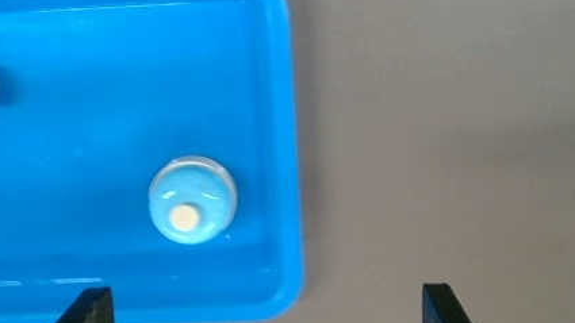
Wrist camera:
If this photo were rotated 180 degrees, would the light blue bell end up left of centre?
1) no 2) yes
1) no

Which side of the image is free of the light blue bell, left or right?
1) left 2) right
2) right

